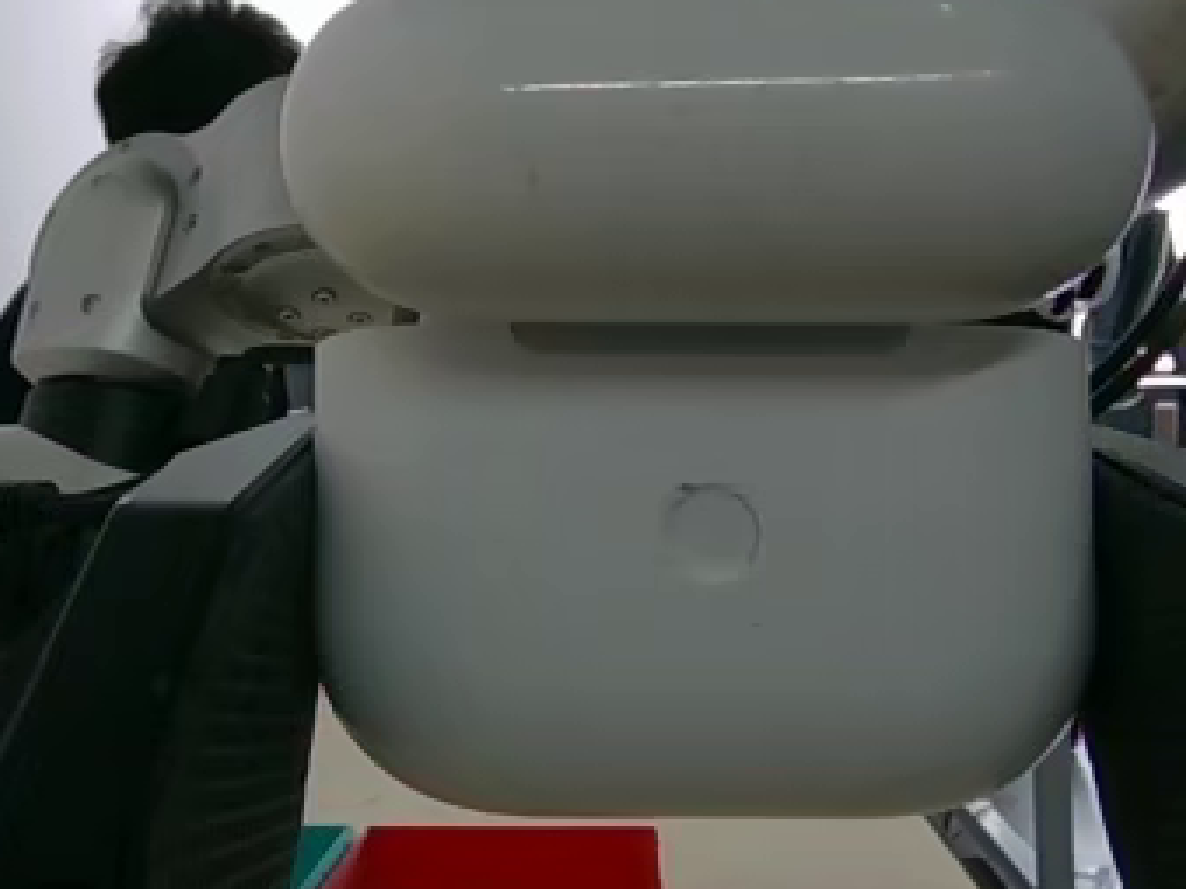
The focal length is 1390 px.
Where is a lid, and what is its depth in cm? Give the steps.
Location: (715, 141)
Edges: (281, 147), (1152, 147)
Size in the image = 1152 - 281 = 871 px
Real size ≈ 5.1 cm
Distance from the camera = focal length × real size / size in the image = 1390 × 5.1 / 871 = 8.1 cm
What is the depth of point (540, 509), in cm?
8.6
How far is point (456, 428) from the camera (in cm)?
8.7
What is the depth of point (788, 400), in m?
0.09
